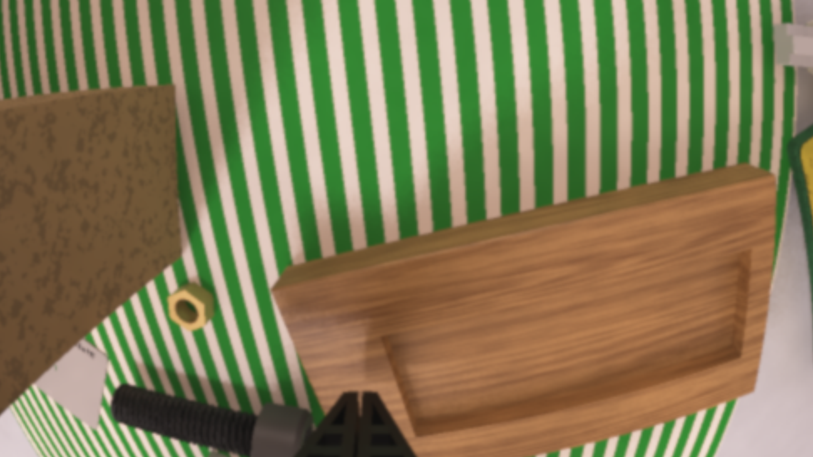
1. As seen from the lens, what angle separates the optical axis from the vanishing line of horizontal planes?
Approximately 71°.
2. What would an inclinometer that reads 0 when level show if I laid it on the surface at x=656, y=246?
Approximately 0°.
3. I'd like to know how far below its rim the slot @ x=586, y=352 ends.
Approximately 0.7 cm.
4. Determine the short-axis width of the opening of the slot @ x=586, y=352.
Approximately 3.7 cm.
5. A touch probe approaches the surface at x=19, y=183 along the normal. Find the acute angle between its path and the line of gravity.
Approximately 90°.
